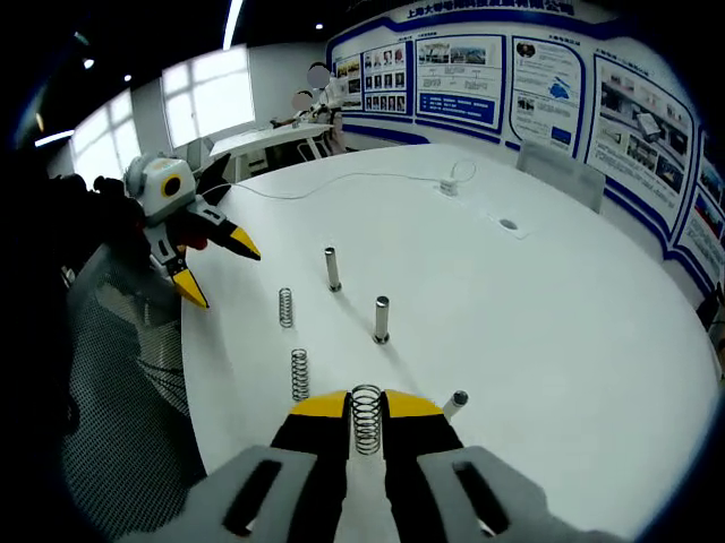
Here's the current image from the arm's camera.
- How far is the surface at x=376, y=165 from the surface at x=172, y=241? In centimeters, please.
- approximately 65.3cm
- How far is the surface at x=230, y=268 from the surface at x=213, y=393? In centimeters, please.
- approximately 21.0cm
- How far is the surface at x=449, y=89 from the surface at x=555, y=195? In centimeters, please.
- approximately 211.8cm
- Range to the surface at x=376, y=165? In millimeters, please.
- approximately 711mm
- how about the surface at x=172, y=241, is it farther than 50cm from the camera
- nope
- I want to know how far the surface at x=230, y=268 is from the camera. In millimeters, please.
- approximately 339mm
